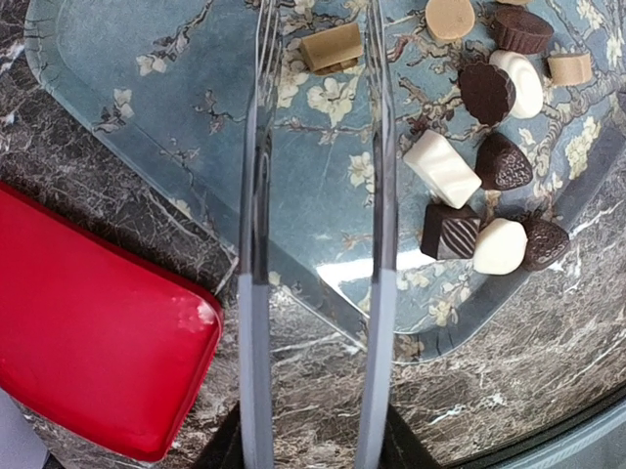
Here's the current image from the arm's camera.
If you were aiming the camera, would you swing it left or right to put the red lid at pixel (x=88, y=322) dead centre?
Left
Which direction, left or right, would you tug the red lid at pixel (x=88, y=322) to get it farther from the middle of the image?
Left
